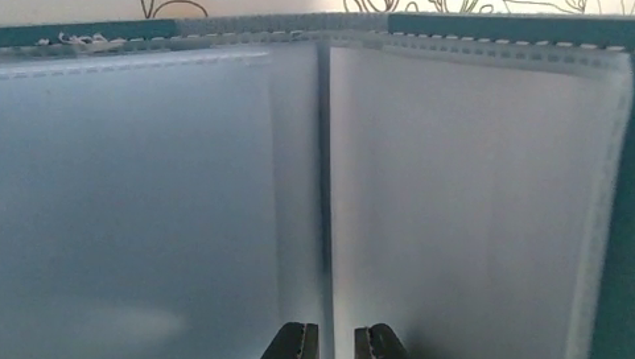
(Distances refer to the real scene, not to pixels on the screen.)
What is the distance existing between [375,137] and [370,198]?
0.037 ft

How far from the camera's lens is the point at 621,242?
60 mm

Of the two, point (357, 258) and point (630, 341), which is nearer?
point (630, 341)

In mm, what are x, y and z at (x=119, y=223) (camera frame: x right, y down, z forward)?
(-32, 7, 94)

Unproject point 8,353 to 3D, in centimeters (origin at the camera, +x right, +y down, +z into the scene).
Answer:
(-4.8, 2.7, 9.1)

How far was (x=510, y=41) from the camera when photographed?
6.8cm

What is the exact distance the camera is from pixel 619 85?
56 mm

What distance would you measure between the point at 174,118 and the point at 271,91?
0.060ft

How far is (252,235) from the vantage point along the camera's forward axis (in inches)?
4.25

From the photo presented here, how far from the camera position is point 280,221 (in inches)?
4.37

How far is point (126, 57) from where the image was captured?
0.09 metres

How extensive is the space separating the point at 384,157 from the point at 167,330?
0.05 m

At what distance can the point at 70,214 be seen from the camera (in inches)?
3.53

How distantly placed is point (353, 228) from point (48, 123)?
0.06m

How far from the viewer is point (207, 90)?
0.10 meters

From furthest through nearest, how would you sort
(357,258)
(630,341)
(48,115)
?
(357,258) > (48,115) > (630,341)

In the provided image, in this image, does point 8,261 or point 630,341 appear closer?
point 630,341

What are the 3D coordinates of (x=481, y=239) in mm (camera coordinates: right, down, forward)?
(22, 8, 78)

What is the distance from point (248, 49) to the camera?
97mm

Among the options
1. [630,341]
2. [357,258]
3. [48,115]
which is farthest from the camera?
[357,258]

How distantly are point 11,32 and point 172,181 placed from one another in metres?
0.03

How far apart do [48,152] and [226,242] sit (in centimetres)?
3.5
